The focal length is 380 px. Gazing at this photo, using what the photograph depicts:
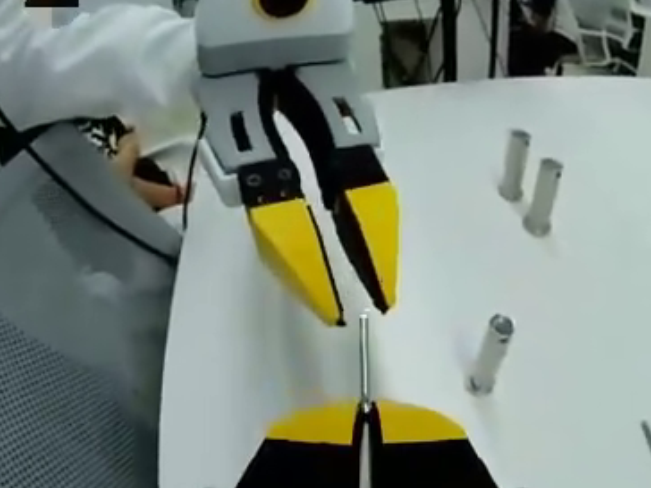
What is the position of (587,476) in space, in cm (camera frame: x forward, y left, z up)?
(14.3, -14.1, -13.0)

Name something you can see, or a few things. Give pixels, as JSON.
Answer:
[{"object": "grey mesh chair", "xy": [4, 388]}]

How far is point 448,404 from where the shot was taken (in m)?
0.198

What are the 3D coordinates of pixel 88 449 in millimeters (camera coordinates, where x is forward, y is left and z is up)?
(185, 155, -133)

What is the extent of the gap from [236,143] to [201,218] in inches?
9.39

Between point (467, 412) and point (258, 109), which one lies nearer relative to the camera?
point (258, 109)

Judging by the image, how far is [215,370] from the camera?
23.9 centimetres

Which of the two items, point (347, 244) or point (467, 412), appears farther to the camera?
point (467, 412)

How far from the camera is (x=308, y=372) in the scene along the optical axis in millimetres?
230

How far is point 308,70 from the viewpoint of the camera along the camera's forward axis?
0.573 feet

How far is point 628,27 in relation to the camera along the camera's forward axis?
2.039m

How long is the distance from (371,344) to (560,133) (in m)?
0.383

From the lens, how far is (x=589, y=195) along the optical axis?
313mm

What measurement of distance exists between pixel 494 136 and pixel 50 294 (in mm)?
476

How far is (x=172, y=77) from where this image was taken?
0.228 meters

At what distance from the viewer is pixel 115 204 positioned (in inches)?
11.68

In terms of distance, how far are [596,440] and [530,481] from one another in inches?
1.92

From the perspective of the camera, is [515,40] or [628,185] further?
[515,40]
